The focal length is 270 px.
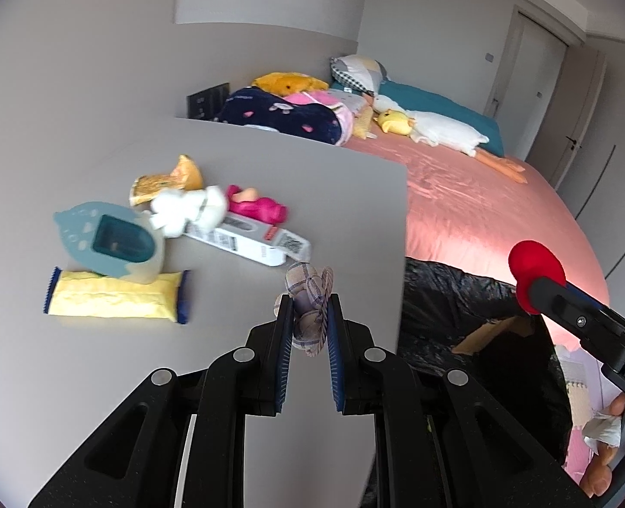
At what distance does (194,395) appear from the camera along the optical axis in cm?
6.6

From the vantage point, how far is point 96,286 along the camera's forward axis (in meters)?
0.158

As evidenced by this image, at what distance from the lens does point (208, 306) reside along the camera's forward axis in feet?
0.647

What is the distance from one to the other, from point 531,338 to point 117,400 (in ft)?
1.844

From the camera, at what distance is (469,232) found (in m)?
0.810

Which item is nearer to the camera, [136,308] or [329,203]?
[136,308]

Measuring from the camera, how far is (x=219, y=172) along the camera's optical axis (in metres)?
0.328

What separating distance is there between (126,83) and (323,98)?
2.089 feet

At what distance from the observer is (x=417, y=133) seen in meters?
1.316

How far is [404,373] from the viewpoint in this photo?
0.232 ft

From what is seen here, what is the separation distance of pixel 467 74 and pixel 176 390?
3.144 metres

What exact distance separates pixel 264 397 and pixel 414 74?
2.989 m

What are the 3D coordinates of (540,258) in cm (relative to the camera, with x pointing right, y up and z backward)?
(13.5, -0.4, -11.6)

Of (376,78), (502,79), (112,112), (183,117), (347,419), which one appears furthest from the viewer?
(502,79)

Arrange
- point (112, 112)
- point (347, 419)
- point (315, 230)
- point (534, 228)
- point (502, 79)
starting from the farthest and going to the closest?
point (502, 79) > point (534, 228) > point (112, 112) > point (315, 230) > point (347, 419)

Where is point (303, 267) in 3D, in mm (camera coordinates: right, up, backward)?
(-4, -6, -123)

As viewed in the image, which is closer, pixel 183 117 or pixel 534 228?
pixel 183 117

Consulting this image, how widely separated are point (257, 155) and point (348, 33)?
2.106 metres

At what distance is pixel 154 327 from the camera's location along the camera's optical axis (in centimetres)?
17.5

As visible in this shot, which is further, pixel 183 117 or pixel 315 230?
pixel 183 117

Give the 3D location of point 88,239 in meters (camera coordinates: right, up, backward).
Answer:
(-0.168, 0.010, -0.147)

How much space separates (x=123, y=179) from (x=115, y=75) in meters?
0.198

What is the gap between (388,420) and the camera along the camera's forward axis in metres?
0.055
